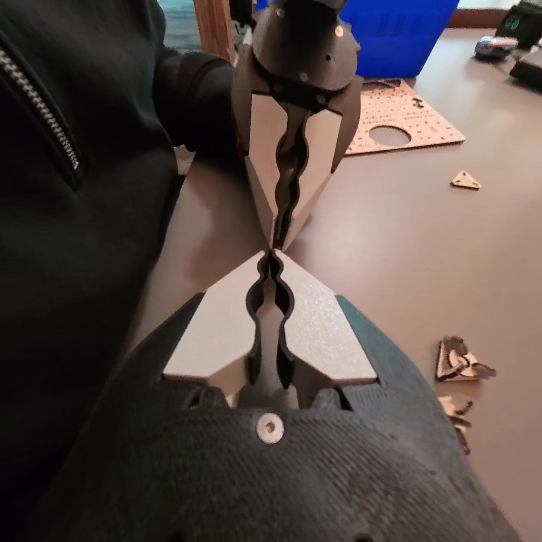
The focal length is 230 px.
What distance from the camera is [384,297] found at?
184mm

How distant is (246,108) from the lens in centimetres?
14.9

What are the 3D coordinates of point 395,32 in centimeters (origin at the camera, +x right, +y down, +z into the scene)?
(18.5, -35.6, 34.0)

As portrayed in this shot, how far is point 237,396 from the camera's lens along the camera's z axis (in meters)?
0.146

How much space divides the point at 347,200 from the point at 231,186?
127 millimetres

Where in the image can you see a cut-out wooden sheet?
(410,123)

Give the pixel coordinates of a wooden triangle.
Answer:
(466, 183)

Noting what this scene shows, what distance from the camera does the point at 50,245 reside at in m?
0.133

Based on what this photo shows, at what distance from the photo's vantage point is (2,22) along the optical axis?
118 millimetres

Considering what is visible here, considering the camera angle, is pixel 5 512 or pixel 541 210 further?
pixel 541 210

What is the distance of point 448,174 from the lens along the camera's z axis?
0.262 meters

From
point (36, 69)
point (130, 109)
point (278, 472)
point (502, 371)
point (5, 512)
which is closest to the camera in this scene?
point (278, 472)

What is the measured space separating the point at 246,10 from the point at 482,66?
2.017m

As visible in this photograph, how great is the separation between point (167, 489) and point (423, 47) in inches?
21.95

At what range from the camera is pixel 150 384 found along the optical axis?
0.203 feet

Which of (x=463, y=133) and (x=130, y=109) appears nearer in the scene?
(x=130, y=109)

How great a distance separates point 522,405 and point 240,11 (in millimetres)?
2514

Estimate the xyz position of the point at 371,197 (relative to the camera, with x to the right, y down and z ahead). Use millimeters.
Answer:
(107, -78, 243)

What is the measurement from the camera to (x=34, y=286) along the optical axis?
0.396 feet
